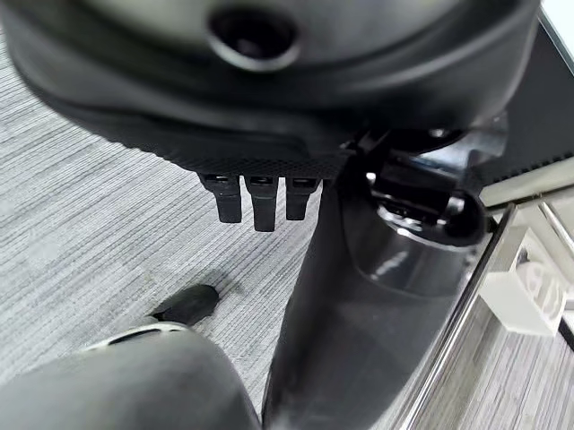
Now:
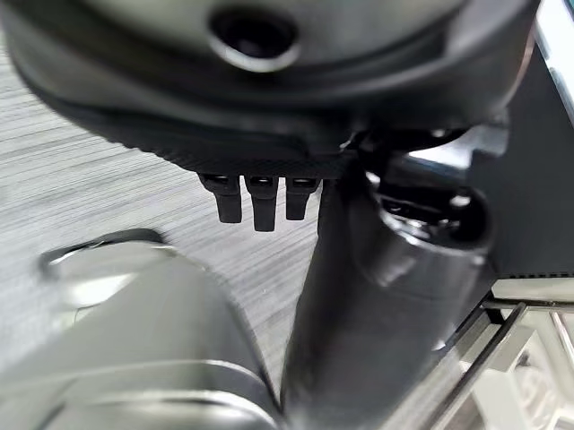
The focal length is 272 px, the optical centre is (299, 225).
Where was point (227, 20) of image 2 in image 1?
on the gripper
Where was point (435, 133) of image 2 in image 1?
on the gripper
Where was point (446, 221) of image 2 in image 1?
on the gripper
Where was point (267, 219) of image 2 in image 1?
on the gripper
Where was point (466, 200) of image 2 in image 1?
on the gripper
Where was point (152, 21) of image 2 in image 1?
on the gripper
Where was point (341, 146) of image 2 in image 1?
on the gripper
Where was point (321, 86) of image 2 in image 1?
on the gripper
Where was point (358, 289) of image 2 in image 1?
on the gripper
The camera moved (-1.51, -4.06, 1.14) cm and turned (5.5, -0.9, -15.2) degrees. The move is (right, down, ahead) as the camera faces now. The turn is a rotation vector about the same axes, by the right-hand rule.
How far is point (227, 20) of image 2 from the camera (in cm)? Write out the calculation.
Match in image 1: it moves with the camera, so can't triangulate
Estimated depth ≈ 4.0 cm
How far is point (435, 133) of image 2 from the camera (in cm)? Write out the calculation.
Match in image 1: it moves with the camera, so can't triangulate
Estimated depth ≈ 5.7 cm
